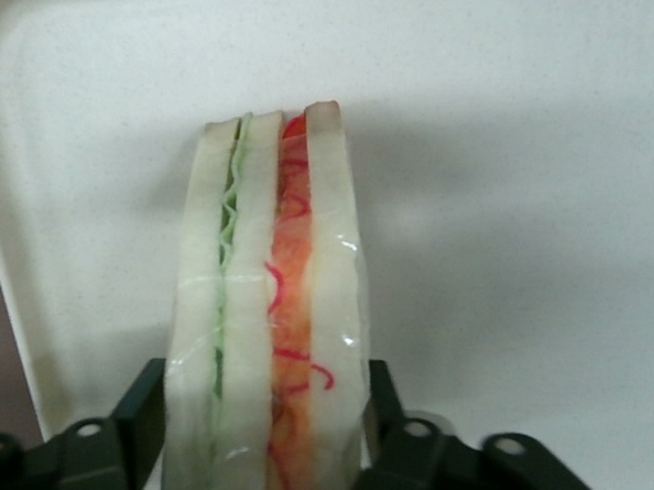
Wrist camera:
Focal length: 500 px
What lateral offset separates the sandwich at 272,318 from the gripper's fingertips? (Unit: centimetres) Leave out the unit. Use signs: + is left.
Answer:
-0.4
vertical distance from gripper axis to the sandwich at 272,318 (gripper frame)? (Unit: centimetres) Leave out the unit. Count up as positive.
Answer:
3.6
